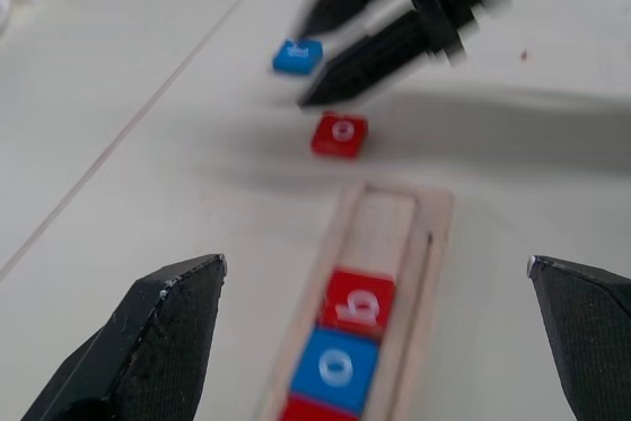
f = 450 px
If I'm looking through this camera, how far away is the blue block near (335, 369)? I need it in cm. About 18.8 centimetres.
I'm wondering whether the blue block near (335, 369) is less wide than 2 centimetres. No.
